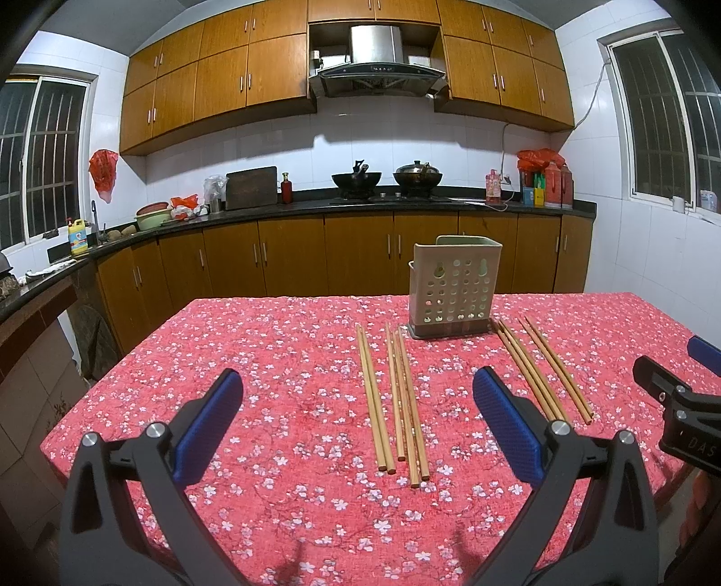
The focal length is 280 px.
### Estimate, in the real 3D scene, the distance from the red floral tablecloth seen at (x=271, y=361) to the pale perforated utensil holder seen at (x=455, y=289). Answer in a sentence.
The red floral tablecloth seen at (x=271, y=361) and the pale perforated utensil holder seen at (x=455, y=289) sit about 28.3 cm from each other.

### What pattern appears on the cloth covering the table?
White blossoms on branches

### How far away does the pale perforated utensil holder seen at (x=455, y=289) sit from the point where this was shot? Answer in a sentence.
The pale perforated utensil holder seen at (x=455, y=289) sits 38.7 cm from the camera.

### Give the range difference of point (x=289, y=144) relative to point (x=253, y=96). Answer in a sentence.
The depth offset of point (x=289, y=144) relative to point (x=253, y=96) is 46.5 cm.

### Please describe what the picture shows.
The picture shows a kitchen in which robotic grippers extend over a table with a red floral covering, on which chopsticks lie beside a perforated holder, with wooden cabinets and a dark countertop in the background.

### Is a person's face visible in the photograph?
No, a person's face is not visible.

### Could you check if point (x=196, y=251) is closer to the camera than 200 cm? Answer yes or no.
yes

